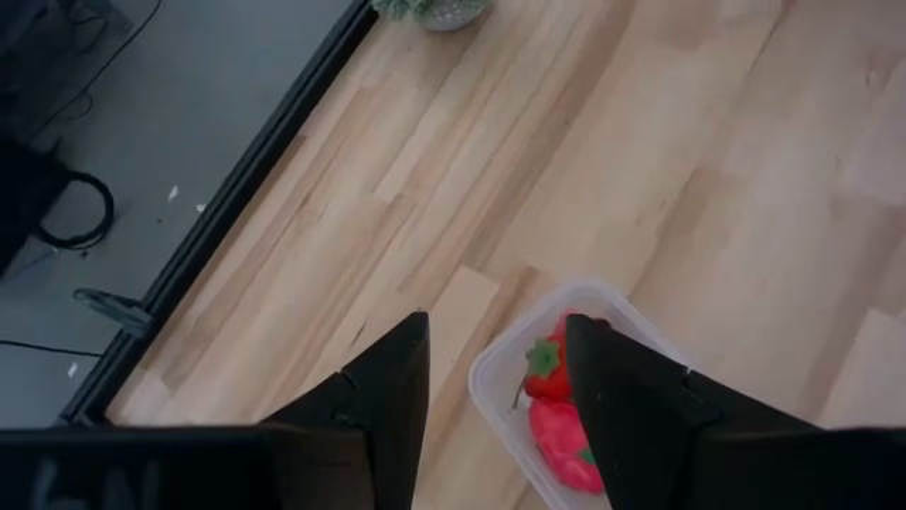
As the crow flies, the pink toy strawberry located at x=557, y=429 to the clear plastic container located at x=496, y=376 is 0.071 meters.
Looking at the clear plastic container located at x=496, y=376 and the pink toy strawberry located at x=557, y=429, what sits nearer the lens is the pink toy strawberry.
